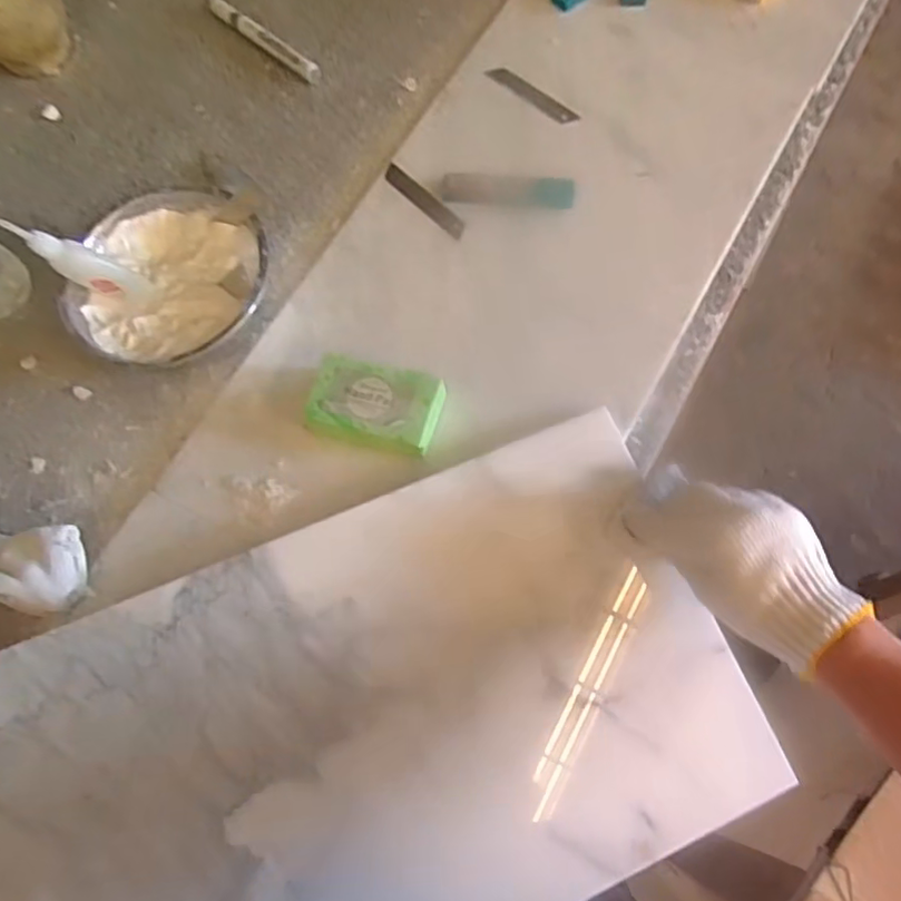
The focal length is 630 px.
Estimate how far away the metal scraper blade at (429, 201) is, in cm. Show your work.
Edge pixels: (386, 168), (462, 234)
Physical size ~ 8.7 cm
Size in the image = sqrt((462 - 386)**2 + (234 - 168)**2) = 101 px
Depth = focal length * physical size / size in the image = 630 * 8.7 / 101 = 54.3 cm
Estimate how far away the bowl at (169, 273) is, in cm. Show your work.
Edge pixels: (63, 288), (263, 288)
Physical size ~ 16.1 cm
Size in the image = 263 - 63 = 200 px
Depth = focal length * physical size / size in the image = 630 * 16.1 / 200 = 50.7 cm
